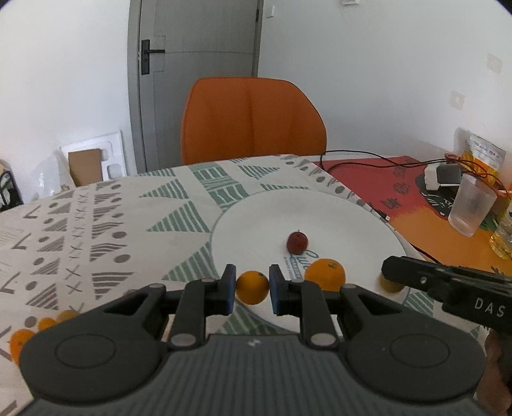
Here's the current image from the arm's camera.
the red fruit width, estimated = 2.4cm
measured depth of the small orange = 12.9cm
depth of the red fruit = 24.9cm
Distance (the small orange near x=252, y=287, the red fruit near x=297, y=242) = 13.0cm
